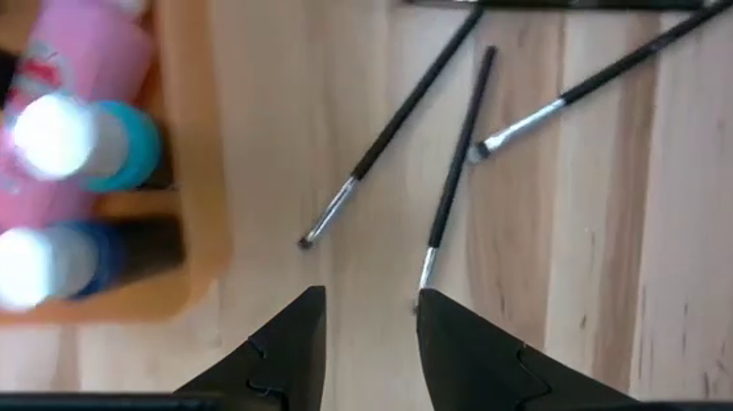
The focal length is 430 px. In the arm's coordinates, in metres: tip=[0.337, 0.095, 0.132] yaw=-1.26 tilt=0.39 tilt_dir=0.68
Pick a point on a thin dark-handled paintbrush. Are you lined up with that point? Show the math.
Thin dark-handled paintbrush: pixel (455, 169)
Going straight down, the gripper lands at: (387, 280)
Gap right in the picture: about 0.035 m
Gap up in the picture: about 0.058 m
Picture right, in the arm's axes = (cos(yaw), sin(yaw)) = (cos(-1.26), sin(-1.26)) = (0.306, -0.952)
Picture up, in the arm's axes = (-sin(yaw), cos(yaw)) = (0.952, 0.306)
Move = gap right * picture right + gap up * picture up = 0.035 * (0.306, -0.952) + 0.058 * (0.952, 0.306) = (0.066, -0.016) m
Goal = tip + move = (0.337, 0.095) + (0.066, -0.016) = (0.403, 0.079) m
Length of the move = sqrt(0.066^2 + (-0.016)^2) = 0.068 m
Lined up (within 0.02 m)? 0.068 >= 0.02, so no
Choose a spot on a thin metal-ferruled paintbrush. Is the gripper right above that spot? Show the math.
Thin metal-ferruled paintbrush: pixel (393, 125)
Going straight down, the gripper lands at: (387, 280)
Gap right in the picture: about 0.004 m
Gap up in the picture: about 0.080 m
Picture right, in the arm's axes = (cos(yaw), sin(yaw)) = (cos(-1.26), sin(-1.26)) = (0.306, -0.952)
Picture up, in the arm's axes = (-sin(yaw), cos(yaw)) = (0.952, 0.306)
Move = gap right * picture right + gap up * picture up = 0.004 * (0.306, -0.952) + 0.080 * (0.952, 0.306) = (0.077, 0.021) m
Goal = tip + move = (0.337, 0.095) + (0.077, 0.021) = (0.414, 0.116) m
Length of the move = sqrt(0.077^2 + 0.021^2) = 0.080 m
Lined up (within 0.02 m)? 0.080 >= 0.02, so no
